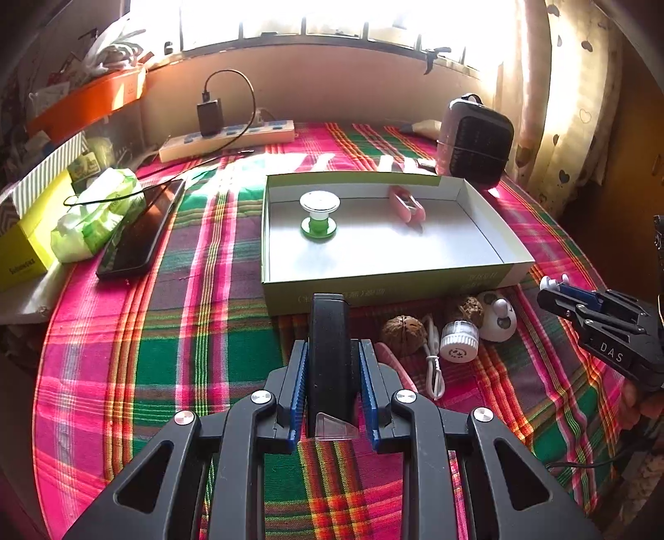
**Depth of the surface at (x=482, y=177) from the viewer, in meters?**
Approximately 0.310 meters.

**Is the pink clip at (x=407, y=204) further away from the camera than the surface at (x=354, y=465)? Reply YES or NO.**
YES.

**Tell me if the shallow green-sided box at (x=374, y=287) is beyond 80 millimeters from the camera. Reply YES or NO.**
YES.

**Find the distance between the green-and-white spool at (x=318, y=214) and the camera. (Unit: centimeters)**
Approximately 21.2 centimeters.

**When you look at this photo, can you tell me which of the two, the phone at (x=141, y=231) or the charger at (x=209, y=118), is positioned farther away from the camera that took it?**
The charger.

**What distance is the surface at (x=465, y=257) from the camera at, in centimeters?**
Approximately 22.7 centimeters.

